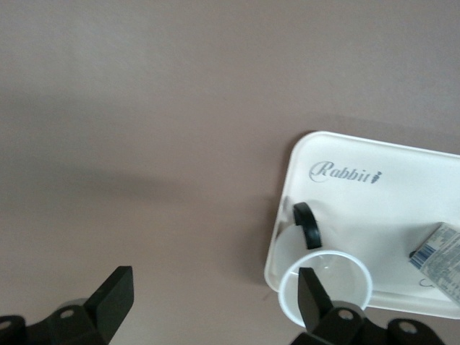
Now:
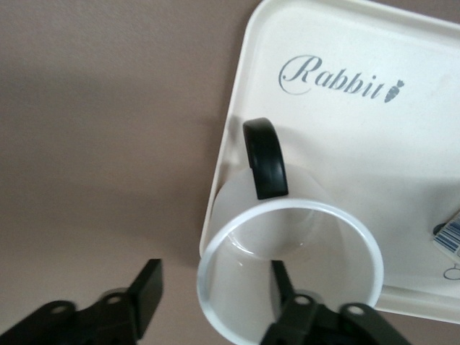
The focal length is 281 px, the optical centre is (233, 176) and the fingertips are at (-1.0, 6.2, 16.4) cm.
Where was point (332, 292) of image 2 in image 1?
[345, 296]
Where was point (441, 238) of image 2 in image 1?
[413, 260]
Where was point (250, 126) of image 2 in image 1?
[299, 209]
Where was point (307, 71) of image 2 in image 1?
[325, 169]
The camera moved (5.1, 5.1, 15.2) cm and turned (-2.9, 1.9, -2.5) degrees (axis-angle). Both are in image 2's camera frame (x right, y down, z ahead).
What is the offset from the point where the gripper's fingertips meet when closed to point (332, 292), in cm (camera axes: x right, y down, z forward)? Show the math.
In image 1: (345, 296)
Lens distortion: small
Without the rotation = (345, 296) rotated by (2.9, -1.9, 2.5) degrees = (327, 283)
Disparity in y = 283 - 292 = -9 px, too small to triangulate
Depth by eye ≈ 17.3 cm
Right of the camera = (x - centre x) * depth / focal length = (332 - 233) * 17.3 / 281 = 6.1 cm
Down from the camera = (y - centre y) * depth / focal length = (292 - 176) * 17.3 / 281 = 7.1 cm
From the fingertips = (right, down, depth) - fingertips = (6.1, 7.1, 17.3) - (-1.0, 6.2, 16.4) = (7.1, 0.9, 0.9) cm
Would closing now pinch that exact spot? no
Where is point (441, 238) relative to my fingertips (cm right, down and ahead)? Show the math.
In image 1: (413, 260)
Lens distortion: small
Without the rotation = (413, 260) rotated by (2.9, -1.9, 2.5) degrees = (394, 250)
Disparity in x = 394 - 441 = -47 px
Pixels from centre = 394 - 233 = 161 px
Depth = (focal length * move right - pixels from centre * move ahead) / disparity = (281 * 5.1 - 161 * 15.2) / (-47) = (1433.1 - 2447.2) / (-47) = -1014.1 / (-47) = 21.6 cm
Right of the camera ≈ 16.2 cm
Down from the camera ≈ 4.8 cm
From the fingertips = (right, down, depth) - fingertips = (16.2, 4.8, 21.6) - (-1.0, 6.2, 16.4) = (17.2, -1.4, 5.2) cm
Would closing now pinch that exact spot? no
